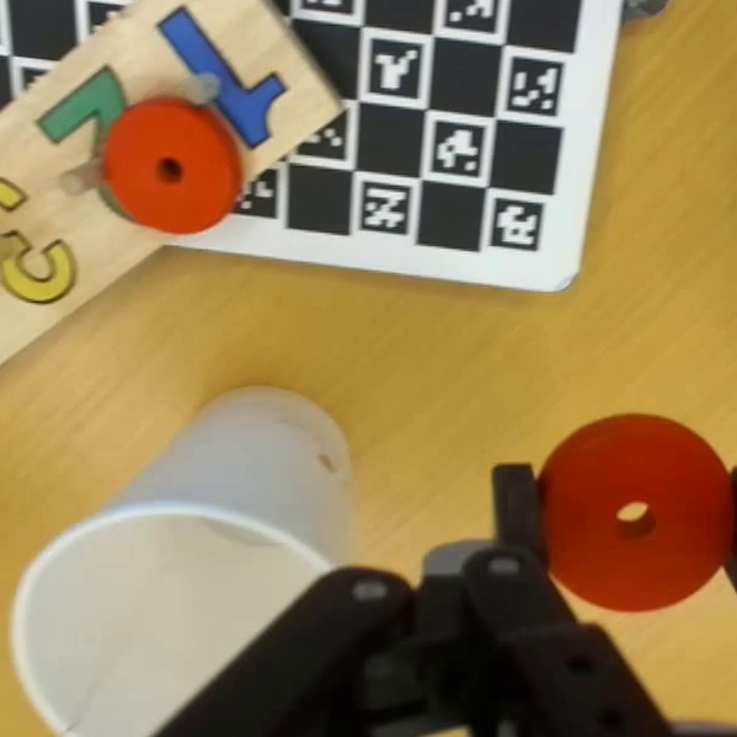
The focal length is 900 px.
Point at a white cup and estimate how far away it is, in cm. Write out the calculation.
Pixel: (254, 470)
Edges: (32, 701), (340, 427)
Size in the image = √((340 − 32)² + (701 − 427)²) = 412 px
Physical size ≈ 12.2 cm
Distance = focal length × physical size ÷ size in the image = 900 × 12.2 ÷ 412 = 26.7 cm
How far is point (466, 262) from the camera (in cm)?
27.8
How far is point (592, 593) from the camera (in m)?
0.165
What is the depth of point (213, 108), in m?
0.248
